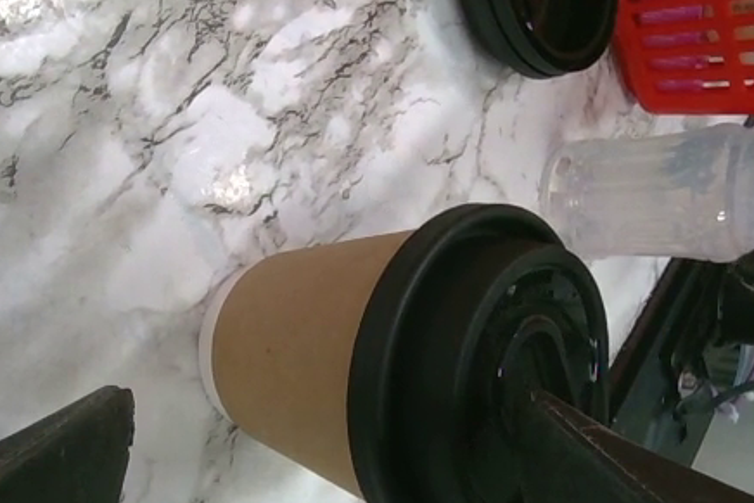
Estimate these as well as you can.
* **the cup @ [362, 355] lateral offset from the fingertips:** 0.9 cm to the right
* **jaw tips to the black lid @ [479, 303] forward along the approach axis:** 1.1 cm
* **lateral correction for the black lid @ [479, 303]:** Right
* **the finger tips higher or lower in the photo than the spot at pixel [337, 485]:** Higher
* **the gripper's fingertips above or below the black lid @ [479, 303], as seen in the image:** Below
